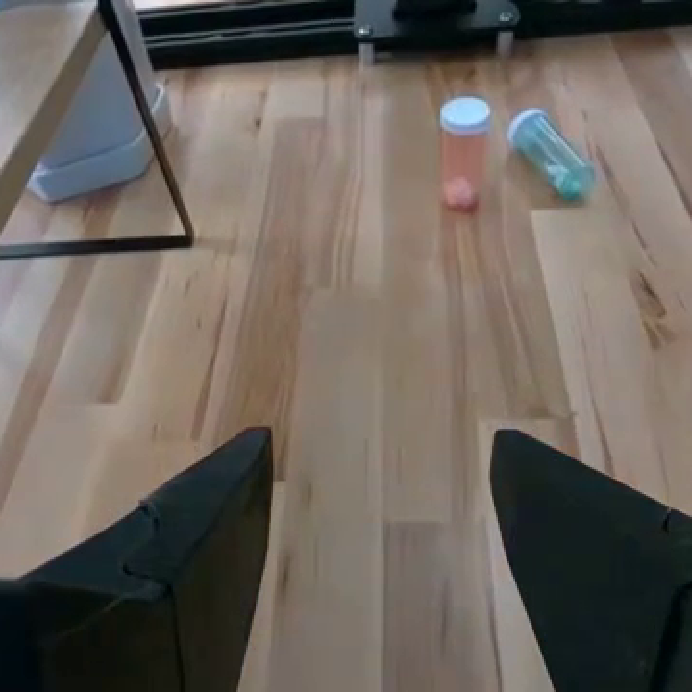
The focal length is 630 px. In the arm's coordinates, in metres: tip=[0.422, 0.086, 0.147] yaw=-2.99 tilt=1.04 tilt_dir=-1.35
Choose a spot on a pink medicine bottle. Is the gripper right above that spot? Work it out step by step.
Pink medicine bottle: pixel (468, 112)
Going straight down, the gripper lands at: (420, 668)
Gap right in the image ≈ 0.050 m
Gap up in the image ≈ 0.258 m
Image right, in the arm's axes = (cos(yaw), sin(yaw)) = (cos(-2.99), sin(-2.99)) = (-0.989, -0.151)
Image up, in the arm's axes = (-sin(yaw), cos(yaw)) = (0.151, -0.989)
Move = gap right × image right + gap up × image up = 0.050 × (-0.989, -0.151) + 0.258 × (0.151, -0.989) = (-0.010, -0.263) m
Target = tip + move = (0.422, 0.086) + (-0.010, -0.263) = (0.412, -0.177) m
Distance to move = √((-0.010)² + (-0.263)²) = 0.263 m
Lined up (within 0.02 m)? 0.263 ≥ 0.02, so no
